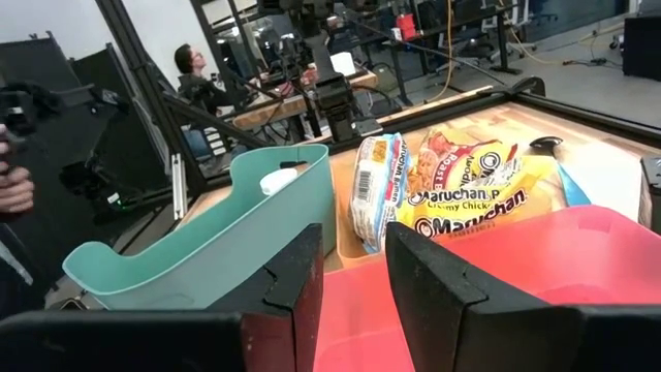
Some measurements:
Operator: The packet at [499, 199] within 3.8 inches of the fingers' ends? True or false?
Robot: false
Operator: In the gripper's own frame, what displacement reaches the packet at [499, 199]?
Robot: 4.8 inches to the right, 1.8 inches down and 5.8 inches forward
